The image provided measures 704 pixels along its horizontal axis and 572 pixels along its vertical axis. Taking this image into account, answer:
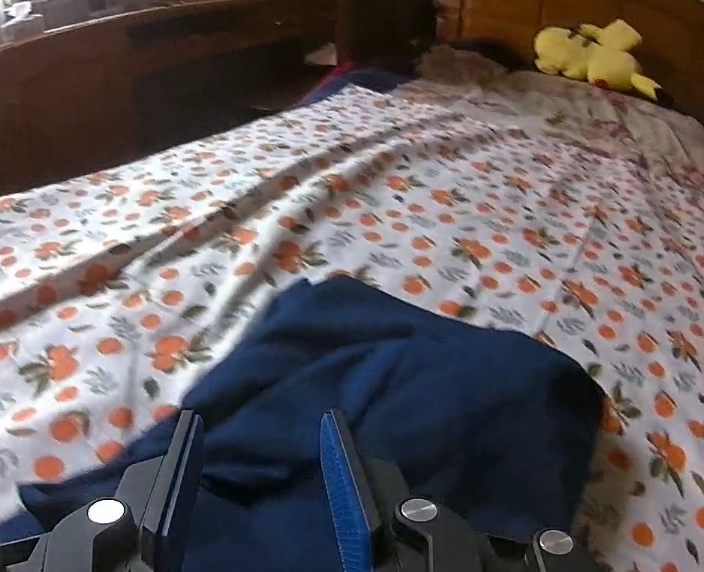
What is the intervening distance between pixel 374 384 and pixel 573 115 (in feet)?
3.971

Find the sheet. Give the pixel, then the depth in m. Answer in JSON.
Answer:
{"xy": [414, 217], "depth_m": 0.574}

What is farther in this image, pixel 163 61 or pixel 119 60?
pixel 163 61

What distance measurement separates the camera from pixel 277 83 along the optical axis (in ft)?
4.810

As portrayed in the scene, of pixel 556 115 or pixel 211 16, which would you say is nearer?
pixel 556 115

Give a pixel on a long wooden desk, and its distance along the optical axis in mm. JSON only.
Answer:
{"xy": [0, 97], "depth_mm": 776}

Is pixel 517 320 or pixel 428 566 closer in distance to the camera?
pixel 428 566

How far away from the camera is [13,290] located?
0.364 m

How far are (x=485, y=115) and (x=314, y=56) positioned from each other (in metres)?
0.820

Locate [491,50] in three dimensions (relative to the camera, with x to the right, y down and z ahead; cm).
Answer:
(55.6, -86.6, 151.1)

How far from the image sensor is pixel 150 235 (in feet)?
1.574

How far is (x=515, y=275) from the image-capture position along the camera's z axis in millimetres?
489

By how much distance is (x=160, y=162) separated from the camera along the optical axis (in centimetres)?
70.4

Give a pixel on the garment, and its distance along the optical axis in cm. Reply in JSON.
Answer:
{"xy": [414, 382], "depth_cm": 29.4}

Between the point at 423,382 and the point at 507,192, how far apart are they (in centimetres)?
46.1

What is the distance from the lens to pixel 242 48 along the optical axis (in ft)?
4.649

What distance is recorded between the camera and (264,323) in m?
0.358

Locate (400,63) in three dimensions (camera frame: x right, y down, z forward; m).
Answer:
(0.179, -0.706, 1.354)

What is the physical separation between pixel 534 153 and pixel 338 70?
647mm

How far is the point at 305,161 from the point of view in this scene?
639mm
